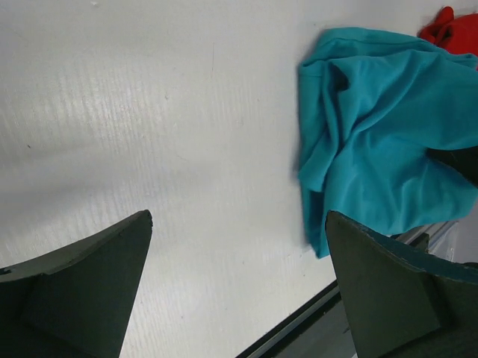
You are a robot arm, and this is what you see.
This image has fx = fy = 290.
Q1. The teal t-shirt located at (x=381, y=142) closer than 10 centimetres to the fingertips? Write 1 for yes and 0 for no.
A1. 0

